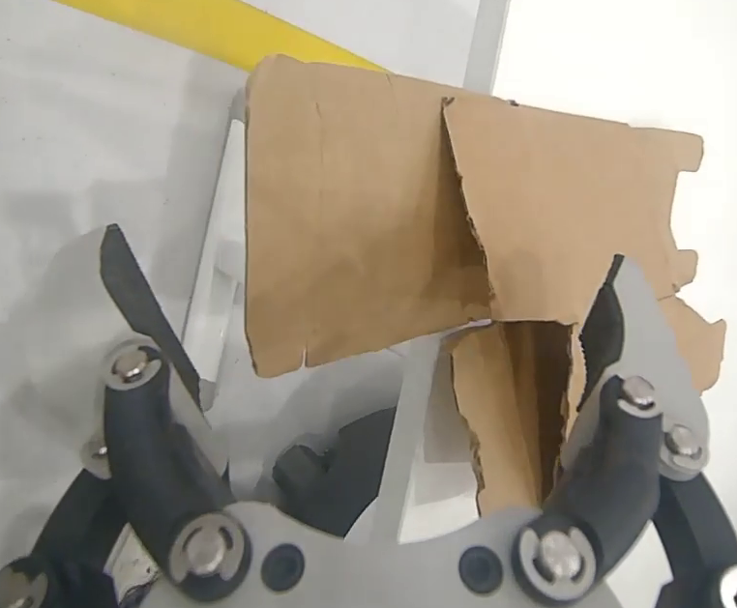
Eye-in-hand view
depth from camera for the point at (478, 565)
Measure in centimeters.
About 6 centimeters from the camera.
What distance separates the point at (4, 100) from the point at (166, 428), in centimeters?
68 centimeters
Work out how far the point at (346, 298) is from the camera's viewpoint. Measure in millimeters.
The camera is 134 millimeters from the point at (346, 298).
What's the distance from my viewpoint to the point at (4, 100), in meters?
Roughly 0.54 meters.
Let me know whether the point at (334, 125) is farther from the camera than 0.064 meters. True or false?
True.
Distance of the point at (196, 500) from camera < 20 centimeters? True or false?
True.
